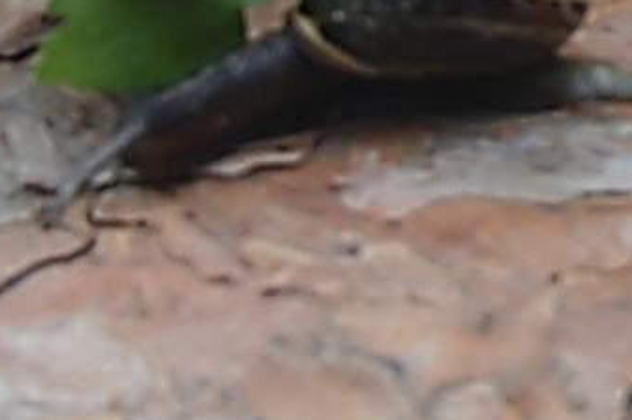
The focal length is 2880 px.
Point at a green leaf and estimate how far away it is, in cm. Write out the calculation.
Position in the image: (139, 17)
Edge pixels: (47, 36), (263, 0)
Apparent size = √((263 - 47)² + (36 - 0)²) = 219 px
Physical size ≈ 1.7 cm
Distance = focal length · physical size / apparent size = 2880 · 1.7 / 219 = 22.4 cm
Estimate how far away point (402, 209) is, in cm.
21.3
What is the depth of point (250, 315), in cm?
20.0
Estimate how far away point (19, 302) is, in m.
0.204
